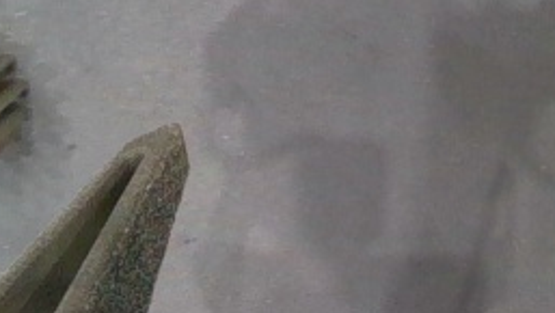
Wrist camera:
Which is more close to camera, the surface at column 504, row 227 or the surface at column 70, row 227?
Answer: Comparing the surface at column 504, row 227 with the surface at column 70, row 227, the nearer to the camera is the surface at column 70, row 227.
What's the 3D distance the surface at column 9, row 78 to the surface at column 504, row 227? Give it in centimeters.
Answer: The straight-line distance between the surface at column 9, row 78 and the surface at column 504, row 227 is 19.7 cm.
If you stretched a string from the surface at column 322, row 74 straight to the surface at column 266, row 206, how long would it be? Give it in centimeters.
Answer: Straight-line distance, the surface at column 322, row 74 to the surface at column 266, row 206: 6.0 cm.
